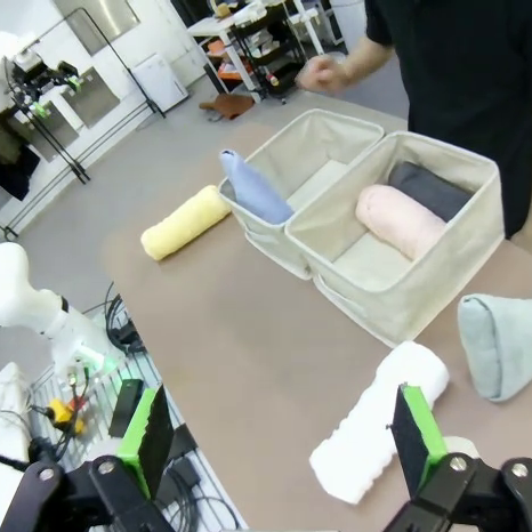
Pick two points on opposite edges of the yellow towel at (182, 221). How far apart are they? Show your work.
Real span ≈ 7.7 cm
Edges: (175, 211), (194, 238)
Span in the image = √((194 − 175)² + (238 − 211)²) = 33 px
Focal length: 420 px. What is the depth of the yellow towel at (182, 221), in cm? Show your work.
Distance = focal length × real span ÷ span in the image = 420 × 7.7 ÷ 33 = 98.0 cm
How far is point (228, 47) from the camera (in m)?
2.852
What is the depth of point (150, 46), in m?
3.608
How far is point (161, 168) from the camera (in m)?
3.179
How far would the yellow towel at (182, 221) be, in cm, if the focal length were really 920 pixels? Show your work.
Distance = focal length × real span ÷ span in the image = 920 × 7.7 ÷ 33 = 214.7 cm
